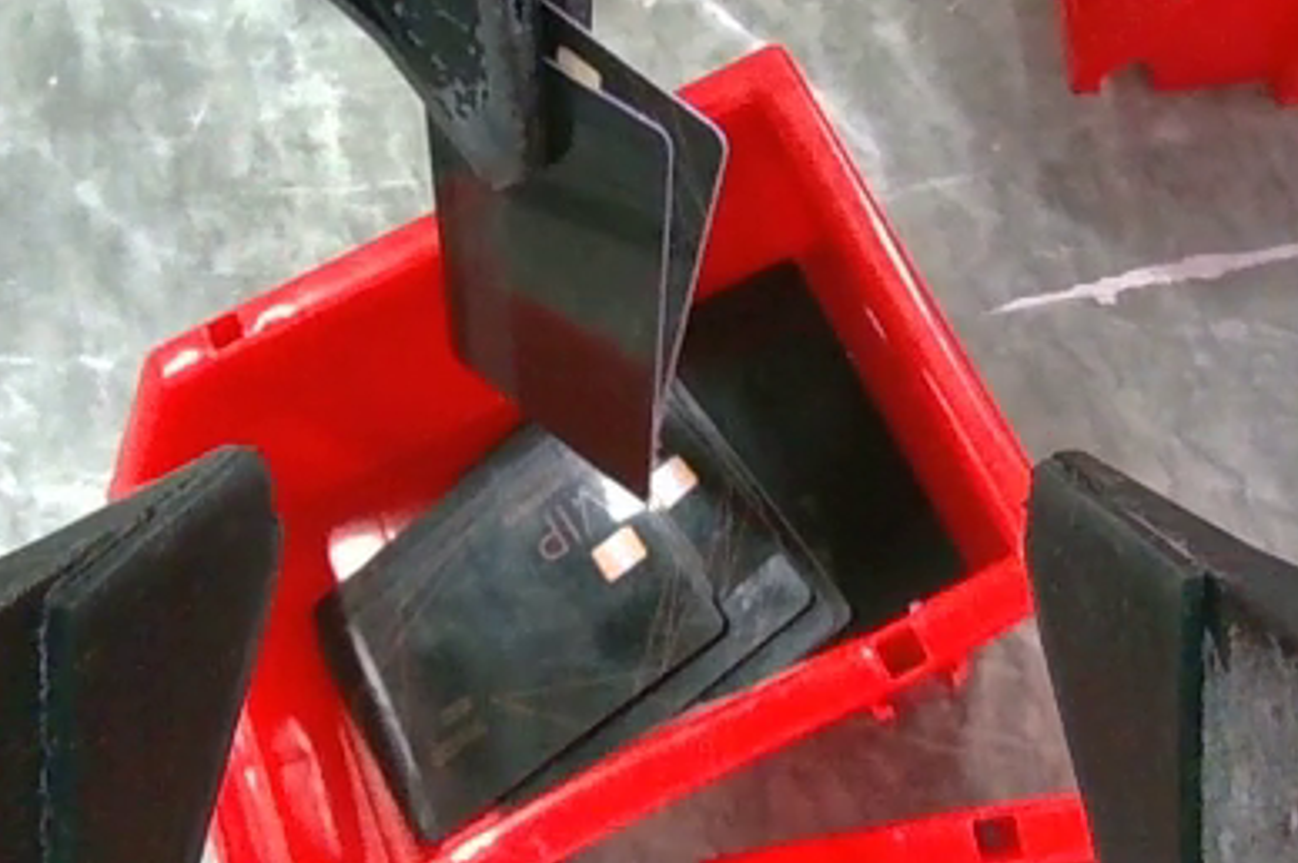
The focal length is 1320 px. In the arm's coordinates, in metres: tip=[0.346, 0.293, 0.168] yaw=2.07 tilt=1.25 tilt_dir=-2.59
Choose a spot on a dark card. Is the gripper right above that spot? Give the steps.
Dark card: at (563, 275)
Going straight down, the gripper lands at: (782, 631)
Offset right in the picture ≈ -0.026 m
Offset up in the picture ≈ 0.045 m
Picture right, in the arm's axes = (cos(yaw), sin(yaw)) = (cos(2.07), sin(2.07)) = (-0.479, 0.878)
Picture up, in the arm's axes = (-sin(yaw), cos(yaw)) = (-0.878, -0.479)
Move = offset right · picture right + offset up · picture up = -0.026 · (-0.479, 0.878) + 0.045 · (-0.878, -0.479) = (-0.027, -0.044) m
Goal = tip + move = (0.346, 0.293) + (-0.027, -0.044) = (0.319, 0.249) m
Length of the move = √((-0.027)² + (-0.044)²) = 0.052 m
Lined up (within 0.02 m)? 0.052 ≥ 0.02, so no
